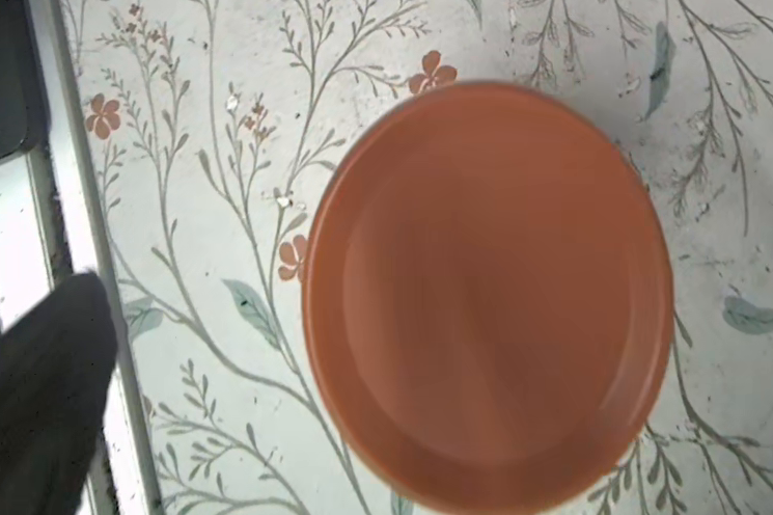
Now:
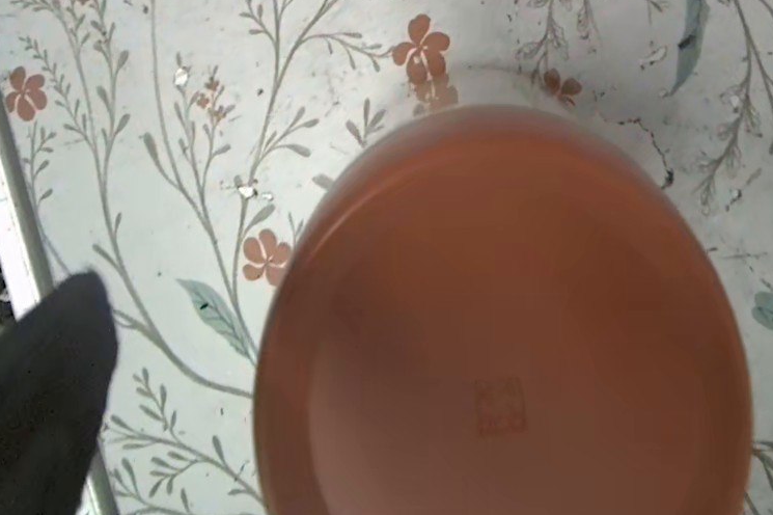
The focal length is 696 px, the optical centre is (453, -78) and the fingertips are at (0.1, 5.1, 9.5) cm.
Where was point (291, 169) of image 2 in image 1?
[320, 182]
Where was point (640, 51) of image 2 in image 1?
[618, 82]
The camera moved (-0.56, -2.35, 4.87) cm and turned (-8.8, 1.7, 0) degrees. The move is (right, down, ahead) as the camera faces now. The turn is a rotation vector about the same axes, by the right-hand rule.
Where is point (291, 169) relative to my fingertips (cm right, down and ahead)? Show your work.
Same point in image 1: (320, 182)
Lens distortion: small
With the camera's turn undone = (320, 182) rotated by (8.8, -1.7, 0) degrees = (305, 67)
Disparity in y = 67 - 169 = -102 px
Pixels from centre = 67 - (-78) = 145 px
Depth = (focal length × move down - pixels from centre × move ahead) / disparity = (696 × (-2.35) - 145 × 4.87) / (-102) = (-1635.6 - 706.15) / (-102) = -2341.75 / (-102) = 23.0 cm
Right of the camera ≈ -5.4 cm
Down from the camera ≈ 7.6 cm
Offset = (right, down, depth) - fingertips = (-5.4, 7.6, 23.0) - (0.1, 5.1, 9.5) = (-5.5, 2.5, 13.5) cm
Between the fingers? no
